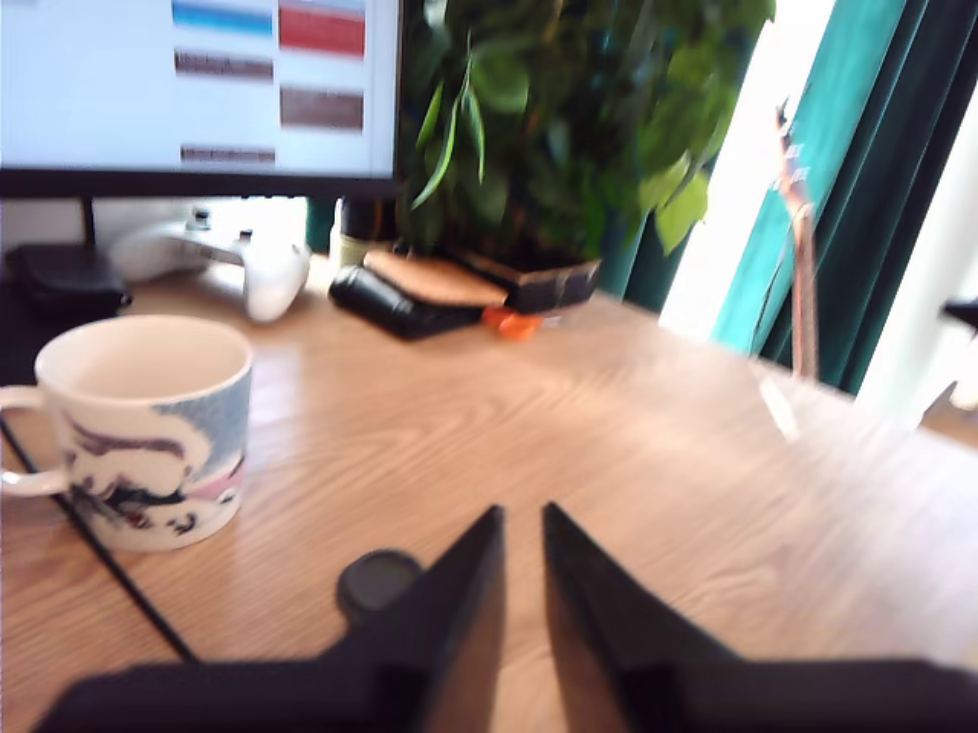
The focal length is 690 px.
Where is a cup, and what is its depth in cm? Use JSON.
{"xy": [147, 434], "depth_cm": 27.7}
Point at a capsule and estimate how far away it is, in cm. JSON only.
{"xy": [373, 582], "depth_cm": 27.5}
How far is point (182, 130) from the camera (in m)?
0.417
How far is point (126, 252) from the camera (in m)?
0.558
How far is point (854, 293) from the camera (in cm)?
162.7
